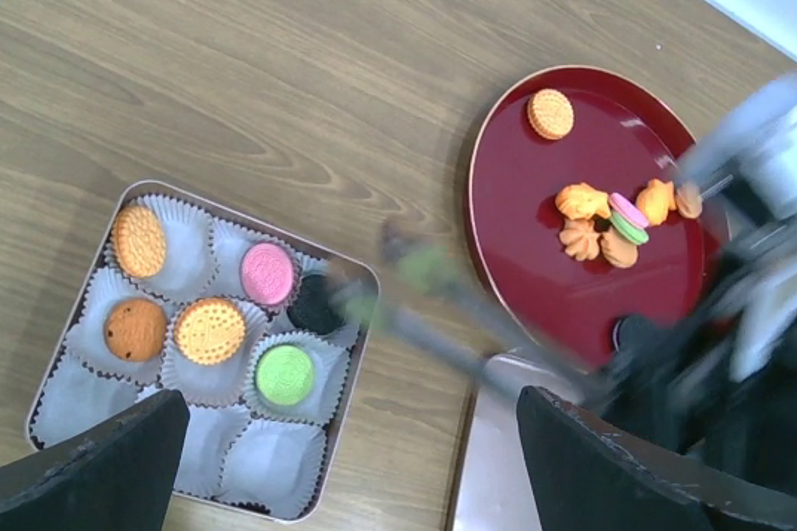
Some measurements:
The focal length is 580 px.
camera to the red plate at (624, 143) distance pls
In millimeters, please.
571 millimetres.

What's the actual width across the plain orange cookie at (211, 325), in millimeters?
46 millimetres.

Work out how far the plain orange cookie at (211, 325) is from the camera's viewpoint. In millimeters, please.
381 millimetres.

